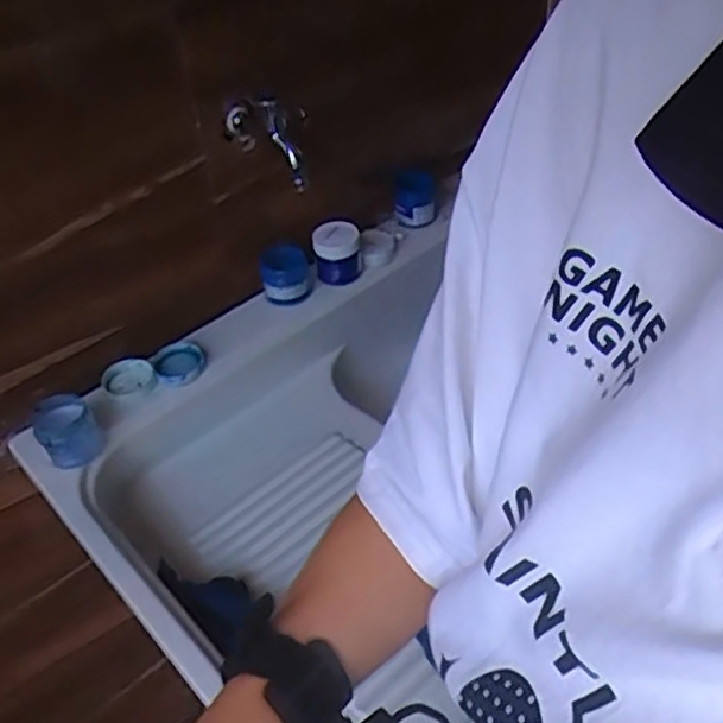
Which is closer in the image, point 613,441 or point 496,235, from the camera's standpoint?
point 613,441

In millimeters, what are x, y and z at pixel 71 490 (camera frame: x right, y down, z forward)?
(-293, 131, 779)

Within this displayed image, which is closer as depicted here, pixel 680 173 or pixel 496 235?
pixel 680 173

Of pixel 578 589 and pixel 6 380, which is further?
pixel 6 380

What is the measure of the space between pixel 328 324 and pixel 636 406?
2.601 feet

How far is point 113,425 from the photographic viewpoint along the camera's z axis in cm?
83.8

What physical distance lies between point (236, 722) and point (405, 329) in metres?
0.805

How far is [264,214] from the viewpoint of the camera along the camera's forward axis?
0.964 meters

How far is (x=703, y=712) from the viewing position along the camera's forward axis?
8.20 inches

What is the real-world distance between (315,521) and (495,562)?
0.529 m

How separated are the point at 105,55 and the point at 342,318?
418 mm

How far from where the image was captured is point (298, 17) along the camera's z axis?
924 millimetres

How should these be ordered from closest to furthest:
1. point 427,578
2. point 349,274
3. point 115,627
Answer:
1. point 427,578
2. point 349,274
3. point 115,627

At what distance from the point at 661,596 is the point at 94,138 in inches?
33.83

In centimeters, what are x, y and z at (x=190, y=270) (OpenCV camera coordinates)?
(-20.4, -10.9, 91.9)

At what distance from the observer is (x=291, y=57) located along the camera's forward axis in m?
0.923

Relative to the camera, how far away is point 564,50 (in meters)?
0.256

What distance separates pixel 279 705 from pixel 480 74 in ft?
3.769

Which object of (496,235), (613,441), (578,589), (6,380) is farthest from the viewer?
(6,380)

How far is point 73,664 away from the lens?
42.94 inches

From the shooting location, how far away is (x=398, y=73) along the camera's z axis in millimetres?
1101

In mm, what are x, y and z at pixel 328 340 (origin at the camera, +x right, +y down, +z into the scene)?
(-43, -28, 1005)

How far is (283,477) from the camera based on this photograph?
0.858m
